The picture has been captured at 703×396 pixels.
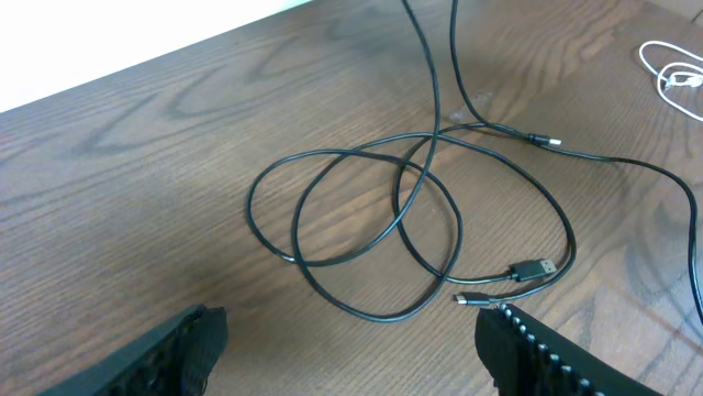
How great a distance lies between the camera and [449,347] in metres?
0.28

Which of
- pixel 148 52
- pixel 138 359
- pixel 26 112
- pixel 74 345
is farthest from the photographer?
pixel 148 52

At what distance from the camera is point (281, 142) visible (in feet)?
1.27

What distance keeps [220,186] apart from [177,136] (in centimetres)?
8.4

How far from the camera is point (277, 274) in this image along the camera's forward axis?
1.001 feet

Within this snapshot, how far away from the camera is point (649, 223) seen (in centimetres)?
36.7

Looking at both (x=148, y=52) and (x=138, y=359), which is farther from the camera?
(x=148, y=52)

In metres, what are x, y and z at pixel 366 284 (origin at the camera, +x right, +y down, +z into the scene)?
(0.010, 0.074, 0.307)

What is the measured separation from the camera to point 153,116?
1.287 feet

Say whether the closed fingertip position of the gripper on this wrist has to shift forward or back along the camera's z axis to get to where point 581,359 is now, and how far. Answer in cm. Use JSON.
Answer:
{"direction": "back", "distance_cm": 3.0}

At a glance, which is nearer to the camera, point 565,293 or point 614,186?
point 565,293

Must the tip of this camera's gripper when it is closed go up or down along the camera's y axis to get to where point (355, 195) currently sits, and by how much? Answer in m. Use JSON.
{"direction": "up", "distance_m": 0.037}

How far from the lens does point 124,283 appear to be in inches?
11.40

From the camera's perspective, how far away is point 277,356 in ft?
0.88

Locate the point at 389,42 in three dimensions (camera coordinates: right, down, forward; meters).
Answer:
(0.049, -0.222, 0.507)

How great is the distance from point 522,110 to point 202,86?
396 millimetres

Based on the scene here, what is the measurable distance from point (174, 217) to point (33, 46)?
23.4 centimetres

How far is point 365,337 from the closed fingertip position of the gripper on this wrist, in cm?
20.2

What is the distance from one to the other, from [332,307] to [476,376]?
123mm

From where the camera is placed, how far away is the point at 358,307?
0.969ft

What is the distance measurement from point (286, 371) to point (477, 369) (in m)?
0.15

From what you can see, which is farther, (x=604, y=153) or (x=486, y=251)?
(x=604, y=153)

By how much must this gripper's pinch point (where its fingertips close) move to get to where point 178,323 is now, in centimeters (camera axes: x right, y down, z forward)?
(-3.9, -0.5, -1.5)

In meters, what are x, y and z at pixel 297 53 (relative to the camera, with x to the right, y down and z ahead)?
(-0.077, -0.193, 0.475)

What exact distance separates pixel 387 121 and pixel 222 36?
0.26 meters

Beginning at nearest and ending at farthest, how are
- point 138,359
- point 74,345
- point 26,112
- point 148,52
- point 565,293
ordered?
point 138,359 < point 74,345 < point 565,293 < point 26,112 < point 148,52

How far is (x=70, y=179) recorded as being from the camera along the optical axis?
339mm
